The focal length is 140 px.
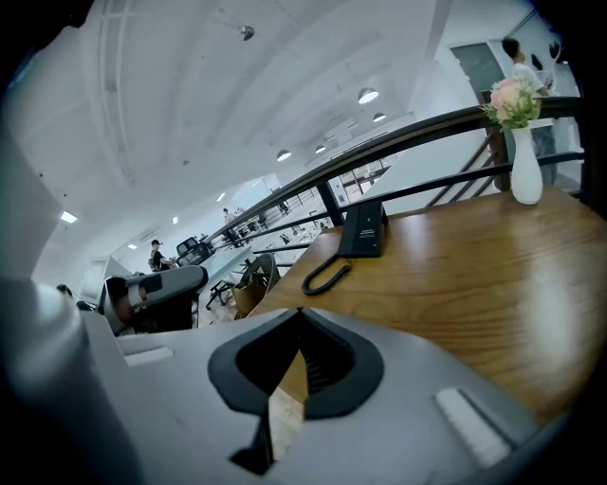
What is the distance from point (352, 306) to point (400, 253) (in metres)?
0.22

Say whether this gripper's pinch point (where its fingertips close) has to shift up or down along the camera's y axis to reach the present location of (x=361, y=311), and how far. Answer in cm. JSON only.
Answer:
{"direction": "down", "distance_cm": 10.2}

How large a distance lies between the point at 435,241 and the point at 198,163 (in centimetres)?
536.6

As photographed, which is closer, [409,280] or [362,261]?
[409,280]

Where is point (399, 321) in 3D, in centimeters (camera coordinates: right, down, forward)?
(18.2, 15.3, 21.7)

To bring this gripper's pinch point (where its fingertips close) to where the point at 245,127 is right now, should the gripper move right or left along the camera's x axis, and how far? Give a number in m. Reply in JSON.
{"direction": "left", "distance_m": 1.879}

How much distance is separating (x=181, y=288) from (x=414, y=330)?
0.34 m

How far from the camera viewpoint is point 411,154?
1600 mm

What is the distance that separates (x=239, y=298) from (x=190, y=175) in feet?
15.01

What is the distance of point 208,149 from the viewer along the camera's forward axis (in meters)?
3.50

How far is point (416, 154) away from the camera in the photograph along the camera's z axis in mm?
1545

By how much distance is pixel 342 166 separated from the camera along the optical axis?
0.69 metres

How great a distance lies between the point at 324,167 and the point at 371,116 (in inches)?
227.94

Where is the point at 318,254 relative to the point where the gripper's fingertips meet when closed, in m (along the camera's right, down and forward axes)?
(0.072, 0.008, 0.494)

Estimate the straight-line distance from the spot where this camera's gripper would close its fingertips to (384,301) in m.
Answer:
0.26

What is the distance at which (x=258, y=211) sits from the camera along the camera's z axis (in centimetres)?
124.6

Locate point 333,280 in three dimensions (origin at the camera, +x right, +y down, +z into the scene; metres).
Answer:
(0.087, 0.116, 0.393)

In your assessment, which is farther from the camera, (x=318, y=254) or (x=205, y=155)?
(x=205, y=155)

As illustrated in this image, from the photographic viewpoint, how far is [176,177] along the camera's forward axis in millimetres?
3267

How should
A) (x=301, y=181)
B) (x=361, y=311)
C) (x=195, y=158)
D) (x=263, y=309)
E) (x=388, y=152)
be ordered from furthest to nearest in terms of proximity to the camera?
(x=195, y=158)
(x=301, y=181)
(x=388, y=152)
(x=263, y=309)
(x=361, y=311)

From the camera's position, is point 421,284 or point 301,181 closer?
point 421,284

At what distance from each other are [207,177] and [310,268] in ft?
16.98

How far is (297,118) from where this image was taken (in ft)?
14.20

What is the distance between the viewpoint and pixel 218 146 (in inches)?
144.74

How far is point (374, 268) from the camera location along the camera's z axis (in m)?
0.38

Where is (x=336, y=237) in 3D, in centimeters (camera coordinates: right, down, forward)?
(15.8, -1.3, 66.6)

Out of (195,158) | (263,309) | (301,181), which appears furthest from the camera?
(195,158)
